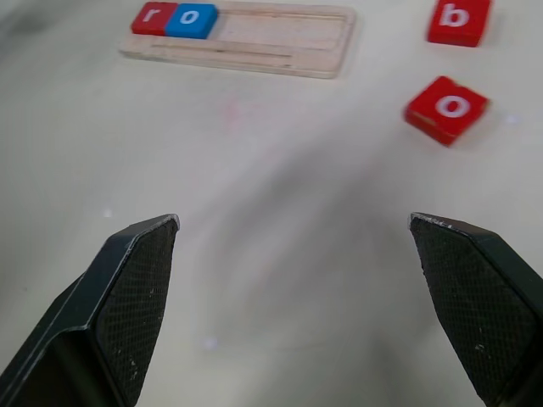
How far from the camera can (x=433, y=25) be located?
0.19 meters

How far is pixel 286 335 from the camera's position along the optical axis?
0.14m

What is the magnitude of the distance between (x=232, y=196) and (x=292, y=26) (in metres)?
0.13

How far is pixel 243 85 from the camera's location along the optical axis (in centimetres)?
21.5

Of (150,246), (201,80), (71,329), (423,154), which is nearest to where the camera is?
(71,329)

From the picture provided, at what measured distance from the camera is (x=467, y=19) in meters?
0.18

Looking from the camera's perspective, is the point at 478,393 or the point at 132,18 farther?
the point at 132,18

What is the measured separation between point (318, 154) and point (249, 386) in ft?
0.38

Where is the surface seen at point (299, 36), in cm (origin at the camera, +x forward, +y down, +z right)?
(22.0, -11.0, 2.2)

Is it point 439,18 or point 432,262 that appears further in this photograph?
point 439,18

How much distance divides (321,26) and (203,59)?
82 mm

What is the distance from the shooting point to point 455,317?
0.08 meters

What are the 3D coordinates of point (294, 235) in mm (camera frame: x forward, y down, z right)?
(162, 15, 13)

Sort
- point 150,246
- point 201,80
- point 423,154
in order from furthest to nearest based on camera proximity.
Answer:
1. point 201,80
2. point 423,154
3. point 150,246

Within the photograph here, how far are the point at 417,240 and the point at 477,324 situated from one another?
1.32 inches

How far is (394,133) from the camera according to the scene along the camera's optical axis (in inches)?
6.75

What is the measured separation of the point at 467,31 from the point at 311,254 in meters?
0.15

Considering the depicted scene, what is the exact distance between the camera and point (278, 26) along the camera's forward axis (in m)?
0.23

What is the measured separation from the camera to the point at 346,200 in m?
0.16

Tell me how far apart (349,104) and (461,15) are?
8.3 centimetres

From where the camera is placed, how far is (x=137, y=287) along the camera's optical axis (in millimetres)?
72

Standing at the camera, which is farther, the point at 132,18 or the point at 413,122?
the point at 132,18

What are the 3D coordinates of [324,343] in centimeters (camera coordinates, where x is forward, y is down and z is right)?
(13.5, 5.7, 2.3)
